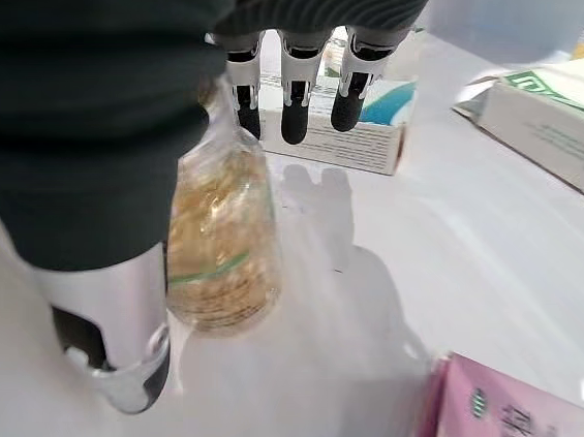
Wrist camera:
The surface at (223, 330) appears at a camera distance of 134 mm.
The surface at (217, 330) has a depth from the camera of 134 mm.
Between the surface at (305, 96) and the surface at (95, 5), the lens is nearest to the surface at (95, 5).
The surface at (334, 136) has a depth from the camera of 191 mm.
